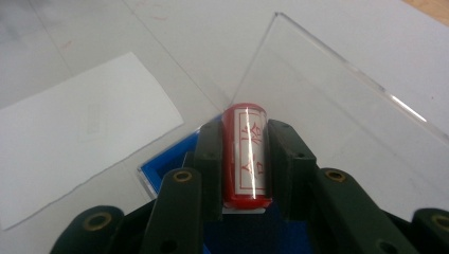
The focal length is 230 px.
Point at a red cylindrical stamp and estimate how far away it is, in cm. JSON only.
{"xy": [247, 195], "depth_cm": 8.6}
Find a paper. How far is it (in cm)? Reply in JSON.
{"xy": [73, 129], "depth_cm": 19.3}
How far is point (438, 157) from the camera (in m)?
0.20
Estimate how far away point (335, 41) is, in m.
0.26
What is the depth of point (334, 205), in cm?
5.8
